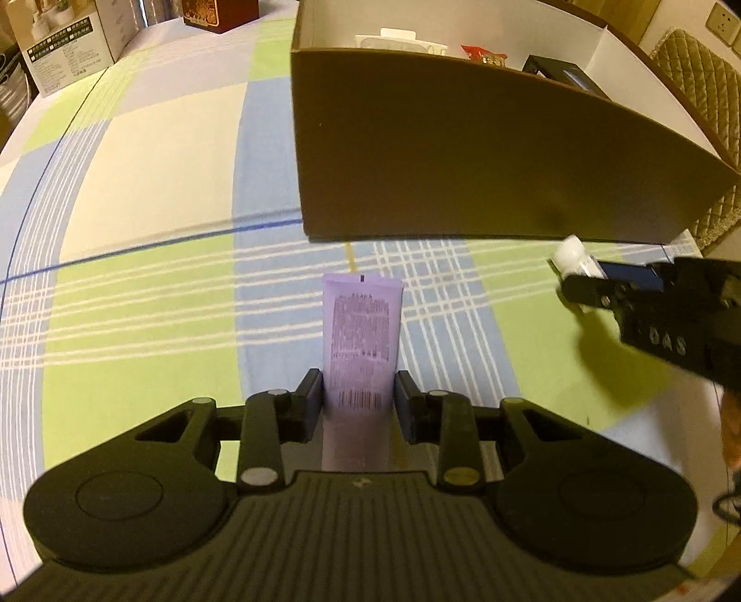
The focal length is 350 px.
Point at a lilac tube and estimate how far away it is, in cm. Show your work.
Position in the image: (361, 306)
Opposite edges: (323, 372), (394, 372)
Apparent span = 394 - 323 = 71 px
True span ~ 3.1 cm
Depth = focal length * true span / apparent span = 350 * 3.1 / 71 = 15.3 cm
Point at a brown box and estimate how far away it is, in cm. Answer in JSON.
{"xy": [410, 145], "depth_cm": 13.8}
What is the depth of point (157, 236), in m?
0.197
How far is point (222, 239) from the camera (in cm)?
20.0
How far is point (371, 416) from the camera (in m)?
0.142
